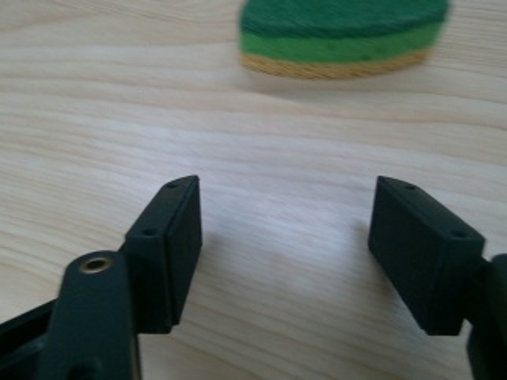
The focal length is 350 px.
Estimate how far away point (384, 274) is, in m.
0.108
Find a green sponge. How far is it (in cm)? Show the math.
Location: (308, 38)
Opposite edges: (240, 39), (436, 39)
Size in the image = 436 − 240 = 196 px
Physical size ≈ 7.7 cm
Depth = focal length × physical size / size in the image = 350 × 7.7 / 196 = 13.8 cm
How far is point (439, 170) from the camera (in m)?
0.124
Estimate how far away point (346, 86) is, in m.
0.142
